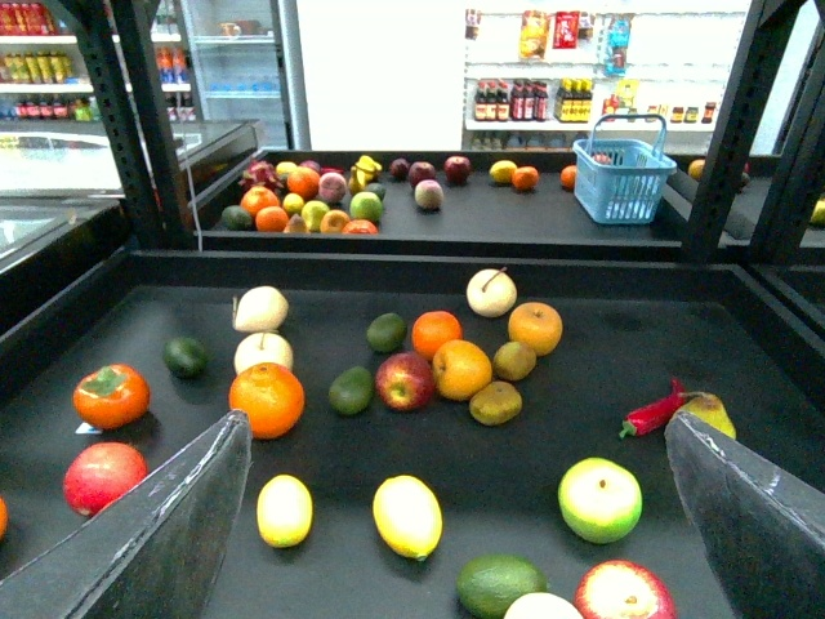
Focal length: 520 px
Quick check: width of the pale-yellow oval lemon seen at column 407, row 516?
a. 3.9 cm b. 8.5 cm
b
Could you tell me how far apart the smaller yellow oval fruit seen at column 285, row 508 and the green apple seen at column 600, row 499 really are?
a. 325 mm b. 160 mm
a
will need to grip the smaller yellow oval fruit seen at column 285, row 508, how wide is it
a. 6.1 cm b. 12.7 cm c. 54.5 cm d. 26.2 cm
a
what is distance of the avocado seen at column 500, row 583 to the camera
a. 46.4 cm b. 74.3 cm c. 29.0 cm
a
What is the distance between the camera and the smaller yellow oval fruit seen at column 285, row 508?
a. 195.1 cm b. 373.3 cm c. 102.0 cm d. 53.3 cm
d
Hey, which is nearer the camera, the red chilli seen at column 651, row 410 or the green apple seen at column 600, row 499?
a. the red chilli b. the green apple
b
